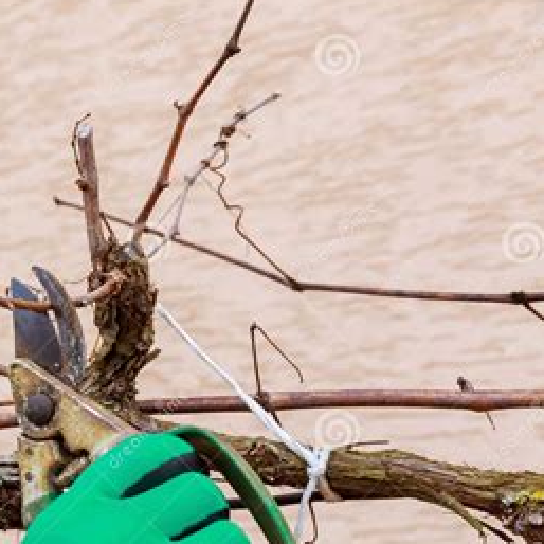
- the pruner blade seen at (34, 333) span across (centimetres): 1.7
